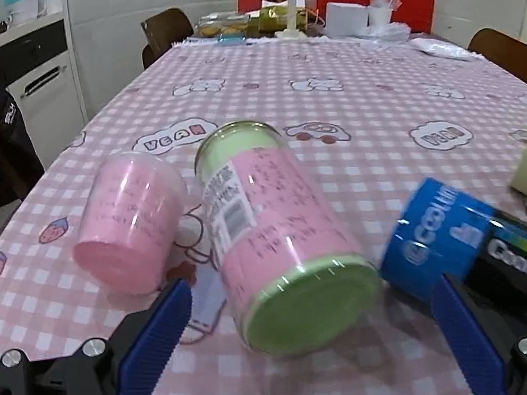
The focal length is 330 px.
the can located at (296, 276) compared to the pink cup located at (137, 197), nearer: can
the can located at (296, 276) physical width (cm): 6.0
